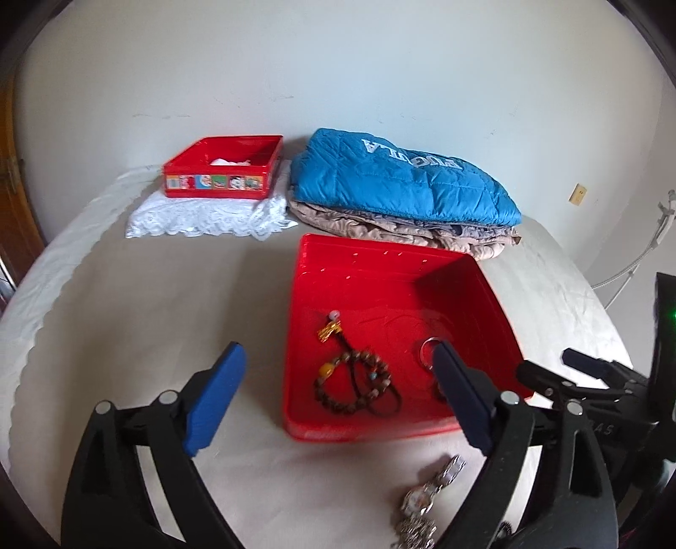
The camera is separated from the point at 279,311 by 30.9 cm.
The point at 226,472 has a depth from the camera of 16.7 cm.
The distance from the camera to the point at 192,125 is 53.4 cm.
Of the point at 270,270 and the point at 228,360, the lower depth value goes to the point at 228,360.
